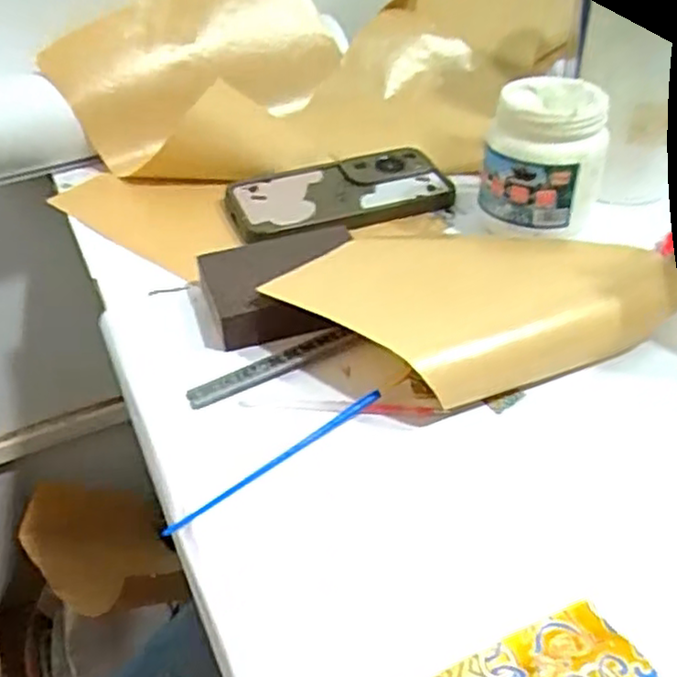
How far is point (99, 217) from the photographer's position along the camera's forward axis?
22.42 inches

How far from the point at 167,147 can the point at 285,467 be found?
12.09 inches

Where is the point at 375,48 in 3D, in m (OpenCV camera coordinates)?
(0.034, -0.268, 0.654)

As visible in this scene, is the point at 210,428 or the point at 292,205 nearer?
the point at 210,428

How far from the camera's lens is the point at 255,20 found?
2.208 feet

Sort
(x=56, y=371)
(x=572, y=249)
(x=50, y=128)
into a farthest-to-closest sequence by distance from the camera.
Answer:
(x=56, y=371), (x=50, y=128), (x=572, y=249)

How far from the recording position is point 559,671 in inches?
9.89

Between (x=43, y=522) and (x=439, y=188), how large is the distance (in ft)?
1.77

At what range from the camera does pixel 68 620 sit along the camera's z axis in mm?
764

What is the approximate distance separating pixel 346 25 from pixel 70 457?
623 millimetres

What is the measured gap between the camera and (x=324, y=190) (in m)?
0.53

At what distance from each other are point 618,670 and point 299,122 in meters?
0.51

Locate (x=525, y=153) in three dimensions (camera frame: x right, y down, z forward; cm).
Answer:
(11.5, -11.3, 43.2)

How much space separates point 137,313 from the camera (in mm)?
440

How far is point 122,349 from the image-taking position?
42.0 cm

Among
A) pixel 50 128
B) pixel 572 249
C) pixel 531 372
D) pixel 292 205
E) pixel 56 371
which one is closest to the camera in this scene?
pixel 531 372

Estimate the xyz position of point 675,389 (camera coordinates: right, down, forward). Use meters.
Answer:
(0.188, 0.028, 0.394)

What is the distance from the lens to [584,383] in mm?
381

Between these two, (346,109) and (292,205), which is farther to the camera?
(346,109)

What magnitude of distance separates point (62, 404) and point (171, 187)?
13.68 inches

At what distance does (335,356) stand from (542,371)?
111 millimetres

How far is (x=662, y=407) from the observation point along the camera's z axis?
393mm

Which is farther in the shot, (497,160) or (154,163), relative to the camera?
(154,163)
